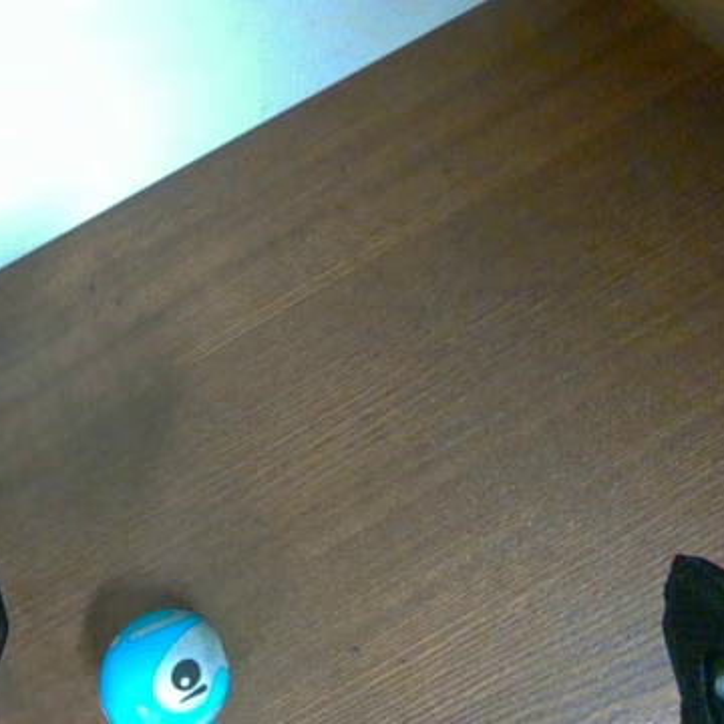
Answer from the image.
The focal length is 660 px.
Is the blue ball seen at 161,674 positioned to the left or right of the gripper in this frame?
Left.

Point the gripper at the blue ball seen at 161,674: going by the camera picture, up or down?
Down.

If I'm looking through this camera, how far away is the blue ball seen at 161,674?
28.1 centimetres.

